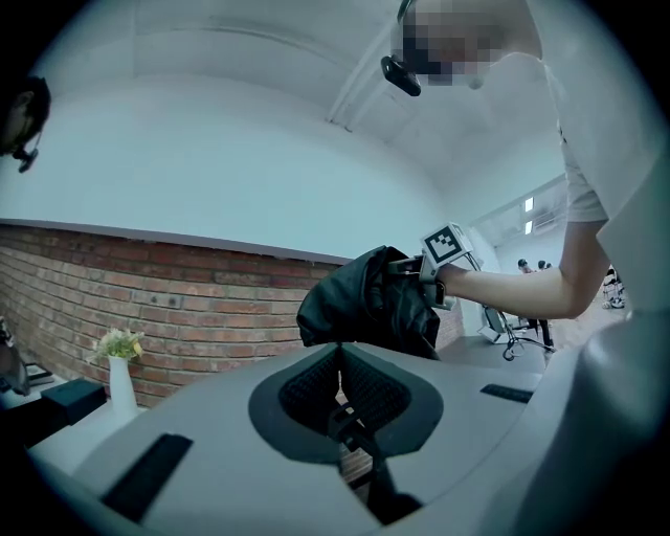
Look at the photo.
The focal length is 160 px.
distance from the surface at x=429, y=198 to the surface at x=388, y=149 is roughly 0.77 m
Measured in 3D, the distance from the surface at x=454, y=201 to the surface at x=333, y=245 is 2.16 m.
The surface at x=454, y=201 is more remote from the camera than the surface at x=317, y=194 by 1.04 m.
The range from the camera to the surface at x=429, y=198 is 1.69 m.
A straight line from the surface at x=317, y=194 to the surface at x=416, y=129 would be 1.80 m long.
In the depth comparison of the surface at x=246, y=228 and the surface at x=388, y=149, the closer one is the surface at x=246, y=228.
